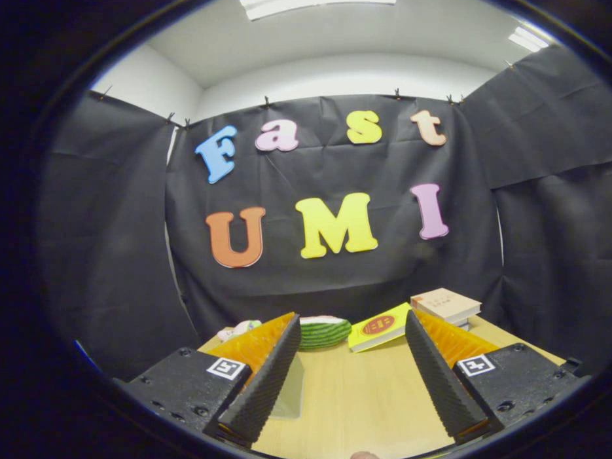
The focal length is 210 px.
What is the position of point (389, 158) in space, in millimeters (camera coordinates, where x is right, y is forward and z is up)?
(410, 963, 425)

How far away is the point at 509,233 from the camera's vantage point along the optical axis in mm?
758

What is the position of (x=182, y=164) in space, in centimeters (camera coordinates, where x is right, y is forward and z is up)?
(-85.3, 115.8, 47.6)

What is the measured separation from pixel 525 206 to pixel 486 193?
27.3 cm

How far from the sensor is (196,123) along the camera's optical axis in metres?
1.196

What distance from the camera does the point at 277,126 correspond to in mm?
1097

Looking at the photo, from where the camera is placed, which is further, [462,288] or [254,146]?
[254,146]

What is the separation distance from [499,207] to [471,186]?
0.240 metres

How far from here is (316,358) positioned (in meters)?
0.518

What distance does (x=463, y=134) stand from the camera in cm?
90.9

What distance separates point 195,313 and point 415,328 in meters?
1.267

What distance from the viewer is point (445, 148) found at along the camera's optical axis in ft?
2.970

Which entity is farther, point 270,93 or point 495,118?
point 270,93

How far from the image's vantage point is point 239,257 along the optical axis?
1.023 metres

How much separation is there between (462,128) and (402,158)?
0.581 m

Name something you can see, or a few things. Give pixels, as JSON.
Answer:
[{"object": "clear storage box", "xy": [288, 391]}, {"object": "counter", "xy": [350, 391]}]

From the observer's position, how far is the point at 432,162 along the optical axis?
3.017ft
